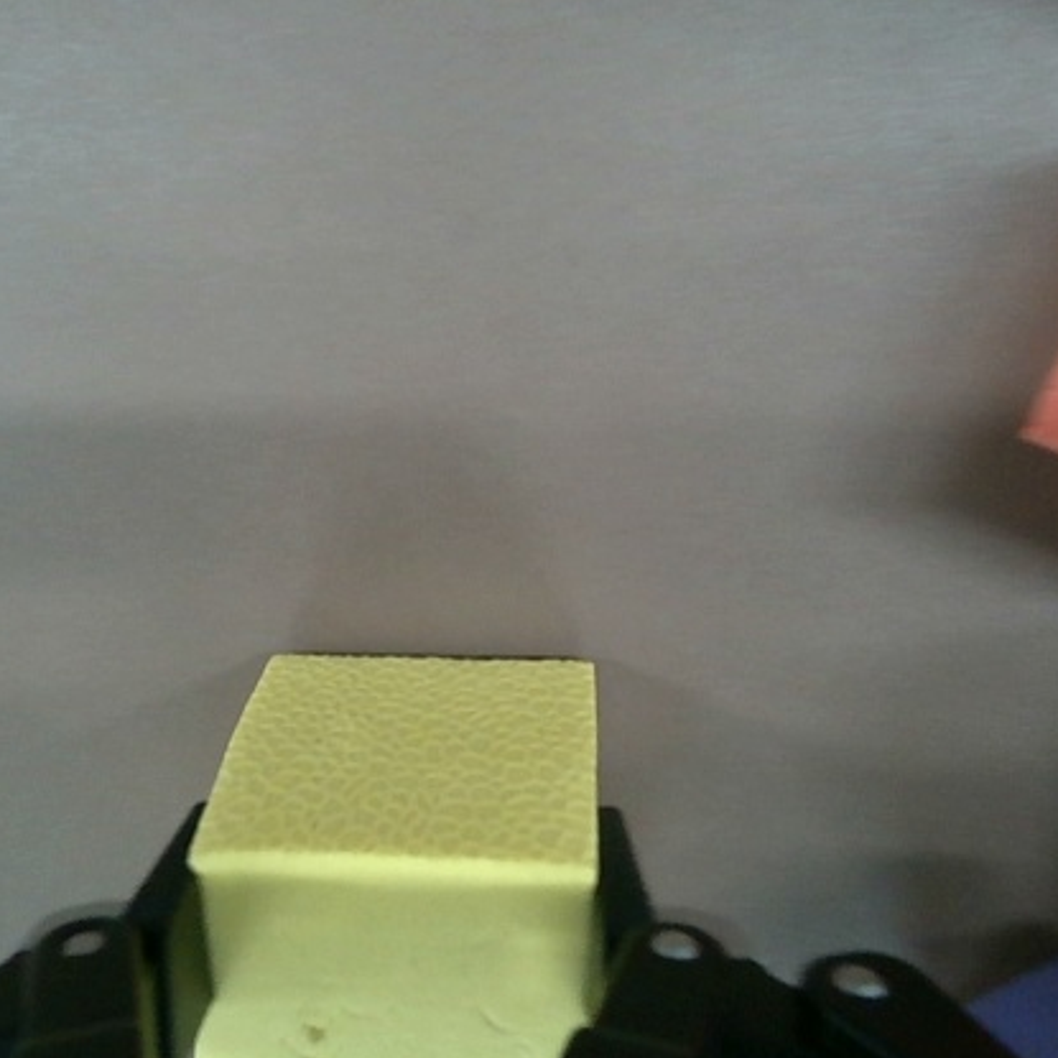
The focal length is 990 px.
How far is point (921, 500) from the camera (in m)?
0.175
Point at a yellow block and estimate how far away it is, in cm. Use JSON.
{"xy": [393, 850], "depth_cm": 13.3}
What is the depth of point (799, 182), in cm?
16.4
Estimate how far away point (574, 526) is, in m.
0.180
